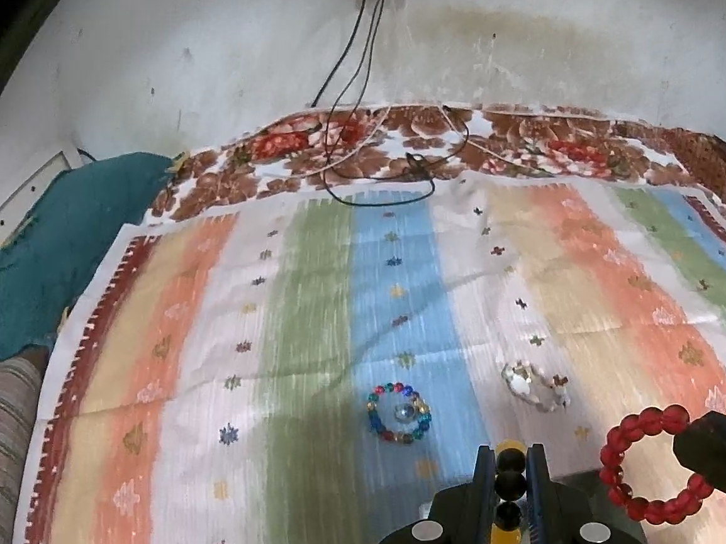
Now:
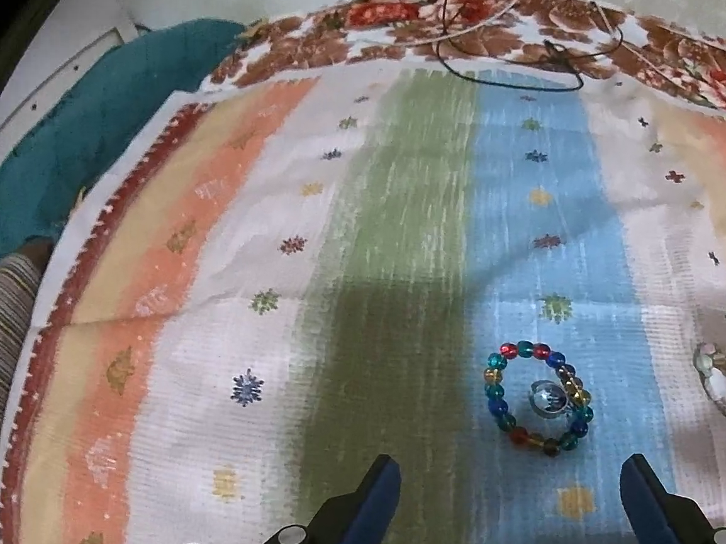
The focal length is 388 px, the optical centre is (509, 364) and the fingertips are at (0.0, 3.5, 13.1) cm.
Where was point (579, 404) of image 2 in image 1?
[423, 413]
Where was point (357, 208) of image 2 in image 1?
[280, 319]
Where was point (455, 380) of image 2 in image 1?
[350, 412]
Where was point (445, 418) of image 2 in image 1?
[346, 434]
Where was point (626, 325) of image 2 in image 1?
[453, 362]
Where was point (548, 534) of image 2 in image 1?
[412, 487]
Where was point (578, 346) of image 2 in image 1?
[421, 380]
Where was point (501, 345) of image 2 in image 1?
[374, 388]
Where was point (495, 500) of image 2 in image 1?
[378, 473]
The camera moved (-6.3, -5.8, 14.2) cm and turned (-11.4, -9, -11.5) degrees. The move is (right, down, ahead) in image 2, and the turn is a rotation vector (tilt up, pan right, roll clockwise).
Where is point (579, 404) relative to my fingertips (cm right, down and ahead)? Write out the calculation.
Match in image 1: (423, 413)
Lens distortion: small
With the camera's turn undone = (423, 413) rotated by (11.4, 9, 11.5) degrees = (485, 324)
Parallax in x = 485 - 579 = -94 px
Pixels from centre = 485 - 509 = -24 px
Depth = (focal length × move right - pixels from centre × move ahead) / parallax = (388 × (-6.3) - (-24) × 14.2) / (-94) = (-2444.4 - (-340.8)) / (-94) = -2103.6 / (-94) = 22.4 cm
Right of the camera = (x - centre x) × depth / focal length = (579 - 509) × 22.4 / 388 = 4.0 cm
Down from the camera = (y - centre y) × depth / focal length = (404 - 364) × 22.4 / 388 = 2.3 cm
Offset = (right, down, depth) - fingertips = (4.0, 2.3, 22.4) - (0.0, 3.5, 13.1) = (4.0, -1.2, 9.3) cm
Would the fingertips close on that exact spot? no
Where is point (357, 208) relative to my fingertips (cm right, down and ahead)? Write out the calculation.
Match in image 1: (280, 319)
Lens distortion: too large to triangulate
Depth by eye ≈ 26.4 cm
Right of the camera ≈ -11.7 cm
Down from the camera ≈ -12.0 cm
Offset = (right, down, depth) - fingertips = (-11.7, -12.0, 26.4) - (0.0, 3.5, 13.1) = (-11.7, -15.5, 13.3) cm
Would the fingertips close on that exact spot? no
